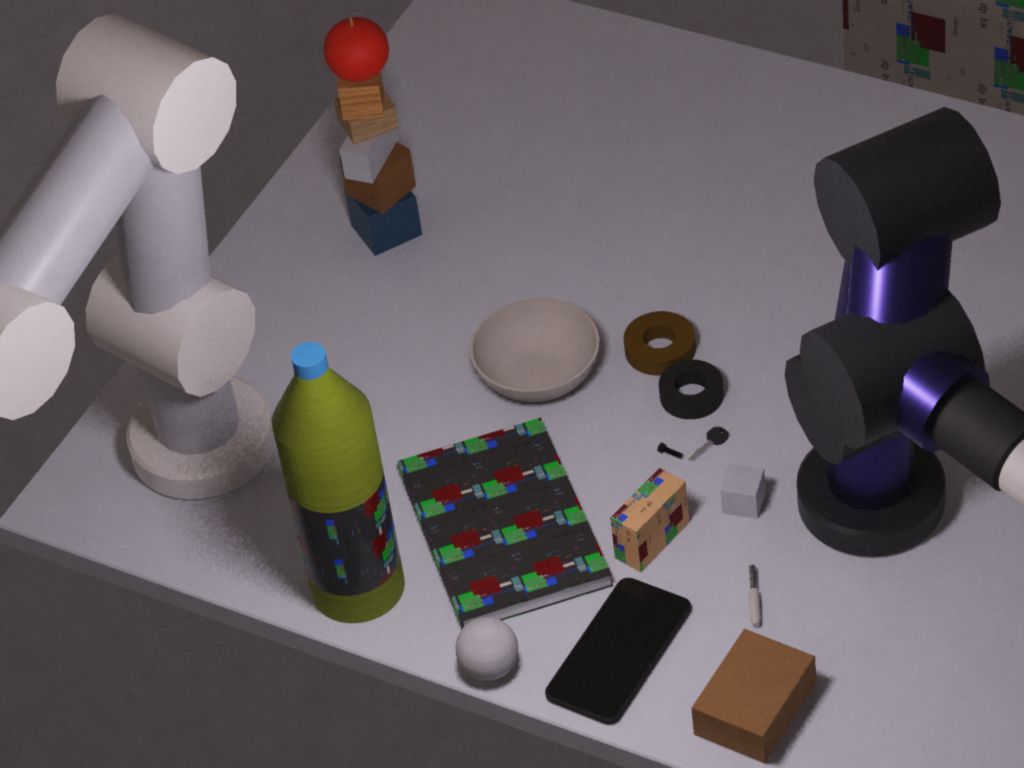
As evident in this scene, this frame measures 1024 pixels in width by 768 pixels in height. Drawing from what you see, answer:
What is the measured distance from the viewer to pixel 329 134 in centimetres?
325.9

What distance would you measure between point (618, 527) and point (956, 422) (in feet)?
1.527

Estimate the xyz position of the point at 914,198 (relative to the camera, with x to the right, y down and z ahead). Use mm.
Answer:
(319, -147, 2403)

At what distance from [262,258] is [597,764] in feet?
3.104

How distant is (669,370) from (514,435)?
0.547 feet

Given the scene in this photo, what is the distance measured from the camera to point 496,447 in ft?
9.503

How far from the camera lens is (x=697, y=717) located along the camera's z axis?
2637mm

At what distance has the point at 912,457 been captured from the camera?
2.760 metres

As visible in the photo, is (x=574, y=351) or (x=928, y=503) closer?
(x=928, y=503)

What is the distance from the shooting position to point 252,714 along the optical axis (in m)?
3.877

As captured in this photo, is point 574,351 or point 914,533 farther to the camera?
point 574,351

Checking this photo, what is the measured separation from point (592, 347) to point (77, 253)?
0.585 m

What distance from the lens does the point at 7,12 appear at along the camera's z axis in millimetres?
4924

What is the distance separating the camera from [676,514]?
280.0 cm

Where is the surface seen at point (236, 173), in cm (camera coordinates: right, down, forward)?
(-41.8, -31.9, 459.6)

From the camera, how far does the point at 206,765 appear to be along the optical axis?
12.559 ft
